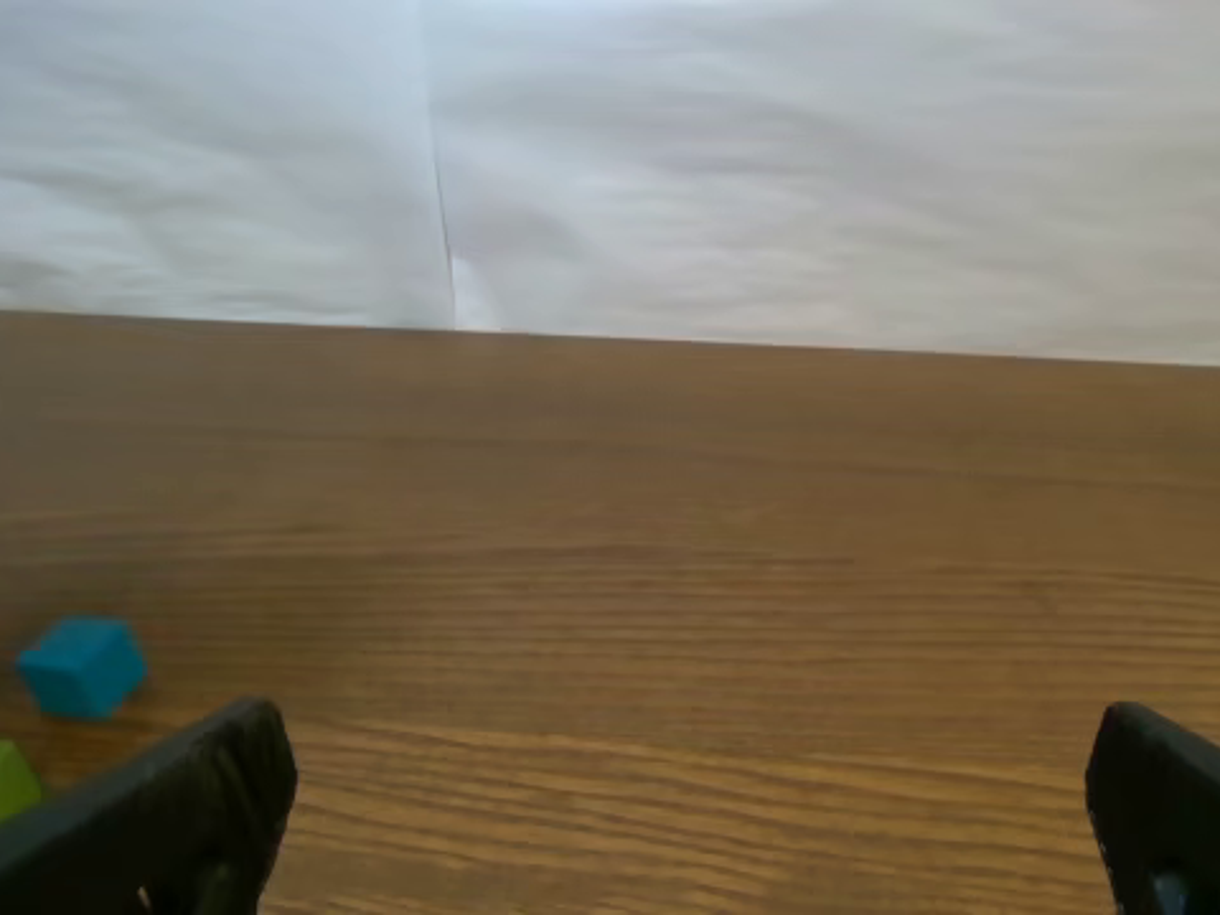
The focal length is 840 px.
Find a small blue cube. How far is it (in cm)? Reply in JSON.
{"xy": [85, 669], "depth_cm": 30.7}
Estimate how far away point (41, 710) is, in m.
0.32
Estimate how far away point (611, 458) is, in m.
0.49
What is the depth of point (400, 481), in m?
0.46
